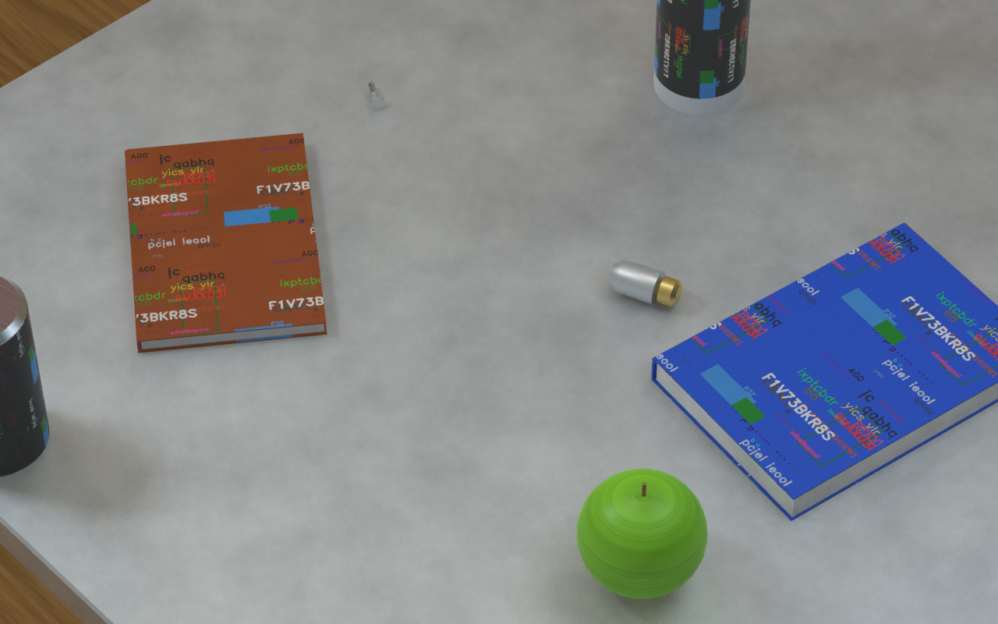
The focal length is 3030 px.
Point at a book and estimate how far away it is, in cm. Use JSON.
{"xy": [223, 243], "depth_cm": 197.3}
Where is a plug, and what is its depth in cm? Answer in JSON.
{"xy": [645, 282], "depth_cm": 193.5}
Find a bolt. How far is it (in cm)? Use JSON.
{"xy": [376, 98], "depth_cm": 206.9}
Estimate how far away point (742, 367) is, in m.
1.88
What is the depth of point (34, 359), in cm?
181.6
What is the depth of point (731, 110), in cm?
207.3
